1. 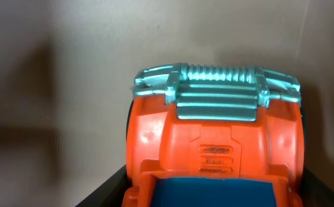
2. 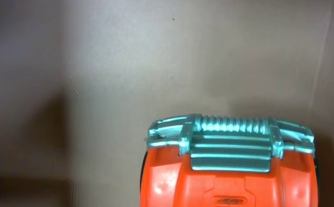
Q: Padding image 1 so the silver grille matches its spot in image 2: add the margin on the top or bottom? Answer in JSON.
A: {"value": "top"}
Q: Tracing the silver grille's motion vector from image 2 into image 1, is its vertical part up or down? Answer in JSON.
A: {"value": "up"}
